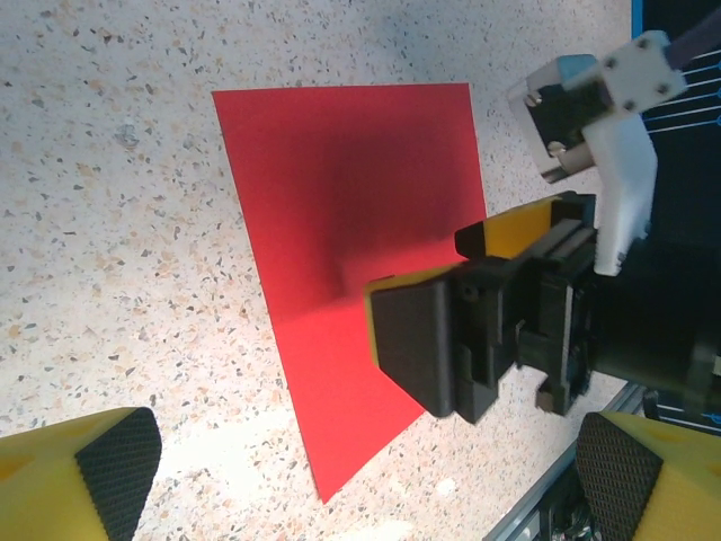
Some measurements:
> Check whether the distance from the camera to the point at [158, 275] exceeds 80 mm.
yes
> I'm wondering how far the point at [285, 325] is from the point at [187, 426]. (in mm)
58
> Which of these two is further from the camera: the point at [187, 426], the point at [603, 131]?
point at [187, 426]
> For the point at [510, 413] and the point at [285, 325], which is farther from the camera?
point at [510, 413]
